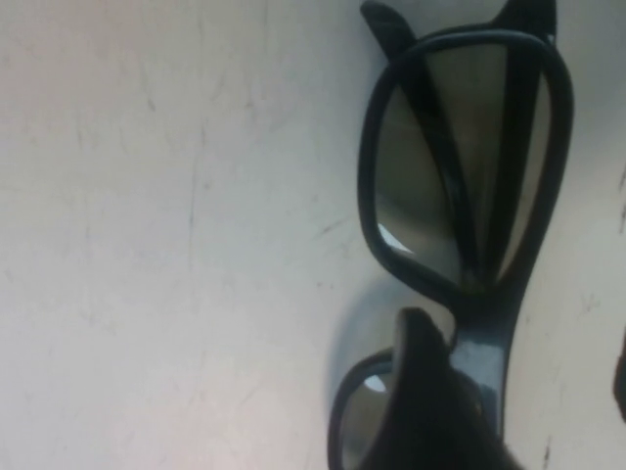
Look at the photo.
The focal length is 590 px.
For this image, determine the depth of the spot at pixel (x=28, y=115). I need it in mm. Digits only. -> 144
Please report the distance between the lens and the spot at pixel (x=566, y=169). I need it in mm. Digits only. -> 158
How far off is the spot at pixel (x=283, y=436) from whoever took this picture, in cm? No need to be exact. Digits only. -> 18
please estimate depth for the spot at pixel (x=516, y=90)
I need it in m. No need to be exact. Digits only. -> 0.15
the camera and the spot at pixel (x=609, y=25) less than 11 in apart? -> yep
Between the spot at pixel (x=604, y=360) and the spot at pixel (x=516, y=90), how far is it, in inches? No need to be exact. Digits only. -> 3
